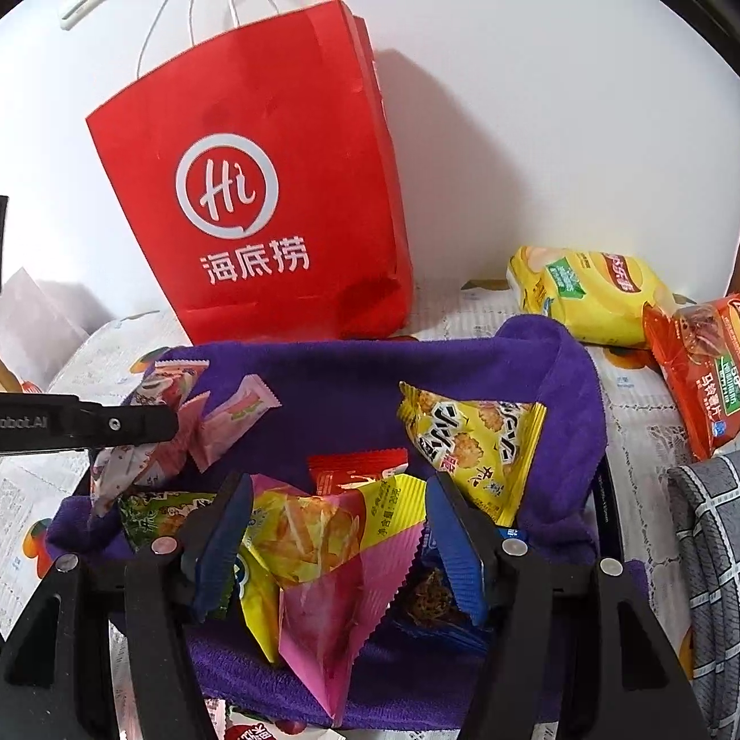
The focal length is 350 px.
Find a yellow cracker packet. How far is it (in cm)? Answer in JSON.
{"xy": [469, 439], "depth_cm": 15.5}
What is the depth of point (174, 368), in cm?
19.7
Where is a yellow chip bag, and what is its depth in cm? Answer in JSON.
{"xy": [589, 296], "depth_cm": 21.8}
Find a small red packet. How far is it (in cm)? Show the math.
Location: (356, 473)
Endpoints: (310, 476), (405, 467)
Size in pixels = √((405 − 310)² + (476 − 467)²) = 95 px
Actual size ≈ 5.1 cm
Depth = focal length × actual size ÷ size in pixels = 350 × 5.1 ÷ 95 = 18.8 cm
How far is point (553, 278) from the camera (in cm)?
23.0
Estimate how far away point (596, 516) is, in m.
0.128
